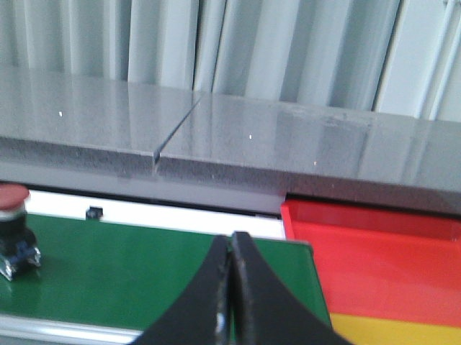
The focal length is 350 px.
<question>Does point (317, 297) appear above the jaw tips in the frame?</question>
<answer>no</answer>
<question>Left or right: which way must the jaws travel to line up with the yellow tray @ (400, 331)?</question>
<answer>right</answer>
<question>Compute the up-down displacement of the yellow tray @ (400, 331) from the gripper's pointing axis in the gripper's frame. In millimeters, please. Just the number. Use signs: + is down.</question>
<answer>213</answer>
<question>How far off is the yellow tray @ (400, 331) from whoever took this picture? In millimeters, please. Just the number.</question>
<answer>359</answer>
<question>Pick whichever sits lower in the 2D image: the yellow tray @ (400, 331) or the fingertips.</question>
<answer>the yellow tray @ (400, 331)</answer>
